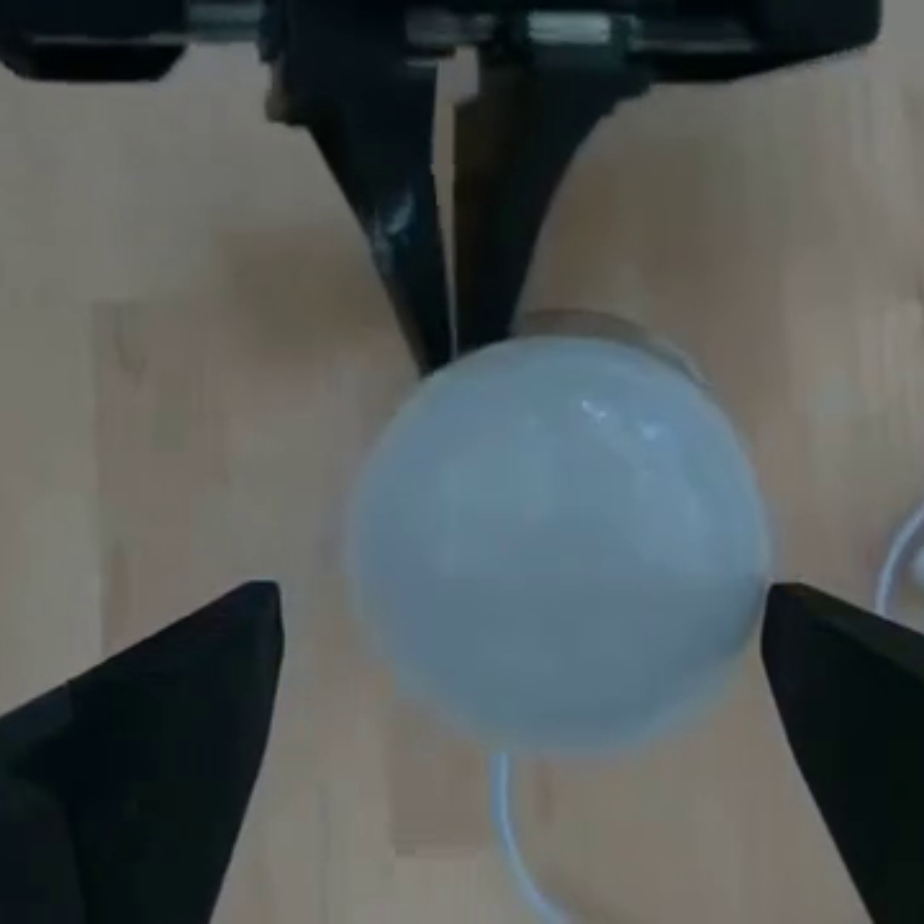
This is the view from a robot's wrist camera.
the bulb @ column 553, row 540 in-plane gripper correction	0.4 cm right, 0.8 cm up
